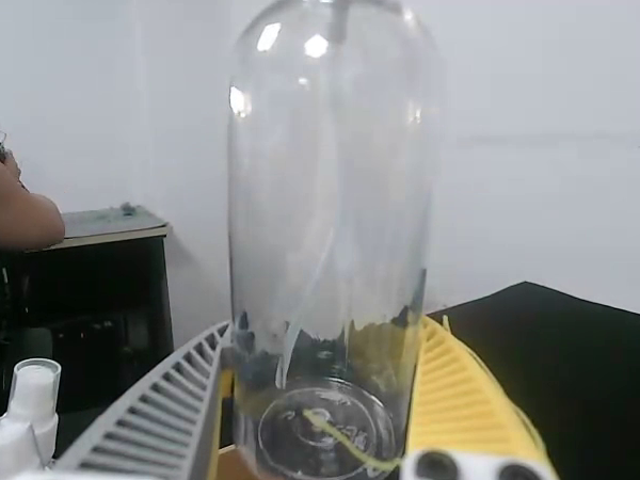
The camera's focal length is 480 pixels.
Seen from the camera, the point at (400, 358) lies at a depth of 132 millimeters.
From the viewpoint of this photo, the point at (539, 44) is 682 millimeters away.
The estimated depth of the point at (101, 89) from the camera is 1439 millimeters.
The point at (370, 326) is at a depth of 130 millimeters.
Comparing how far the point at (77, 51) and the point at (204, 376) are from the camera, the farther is the point at (77, 51).
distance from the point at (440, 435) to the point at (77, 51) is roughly 1617 millimeters
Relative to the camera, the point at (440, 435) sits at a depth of 99 millimeters.
